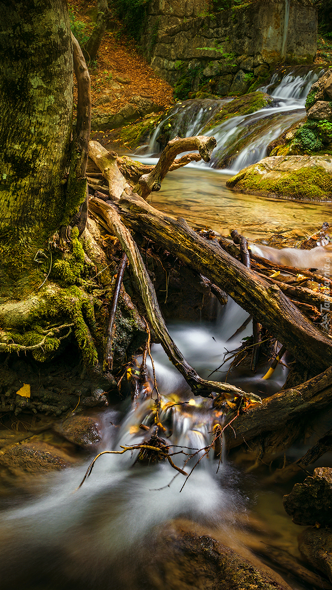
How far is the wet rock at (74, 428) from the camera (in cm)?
275.0
